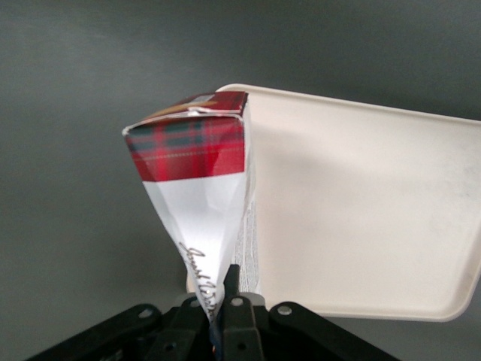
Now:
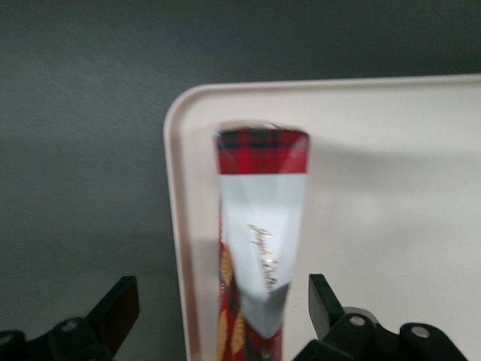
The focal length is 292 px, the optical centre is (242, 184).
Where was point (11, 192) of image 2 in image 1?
[72, 136]
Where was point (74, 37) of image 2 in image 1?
[145, 31]
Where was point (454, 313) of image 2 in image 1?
[373, 270]
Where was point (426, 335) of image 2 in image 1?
on the gripper
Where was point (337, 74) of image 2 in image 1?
[324, 92]
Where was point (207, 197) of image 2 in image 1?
hidden
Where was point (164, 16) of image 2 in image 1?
[213, 28]
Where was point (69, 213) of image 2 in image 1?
[114, 159]
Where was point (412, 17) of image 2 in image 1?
[378, 64]
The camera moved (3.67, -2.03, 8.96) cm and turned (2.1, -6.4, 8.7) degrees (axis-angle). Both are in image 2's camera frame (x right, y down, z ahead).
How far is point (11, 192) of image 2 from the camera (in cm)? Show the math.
Same point in image 1: (72, 136)
Lens distortion: small
With the camera's turn undone = (72, 136) rotated by (-2.1, 6.4, -8.7) degrees = (110, 172)
Parallax in x = 110 - 11 = 99 px
Pixels from centre = 110 - 242 = -132 px
Depth = (focal length * move right - pixels from centre * move ahead) / parallax = (292 * 3.67 - (-132) * 8.96) / 99 = (1071.64 - (-1182.72)) / 99 = 2254.36 / 99 = 22.8 cm
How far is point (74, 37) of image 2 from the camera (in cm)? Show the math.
Same point in image 1: (145, 31)
Lens distortion: small
With the camera's turn undone = (145, 31) rotated by (-2.1, 6.4, -8.7) degrees = (161, 62)
Parallax in x = 161 - 74 = 87 px
Pixels from centre = 161 - 242 = -81 px
Depth = (focal length * move right - pixels from centre * move ahead) / parallax = (292 * 3.67 - (-81) * 8.96) / 87 = (1071.64 - (-725.76)) / 87 = 1797.4 / 87 = 20.7 cm
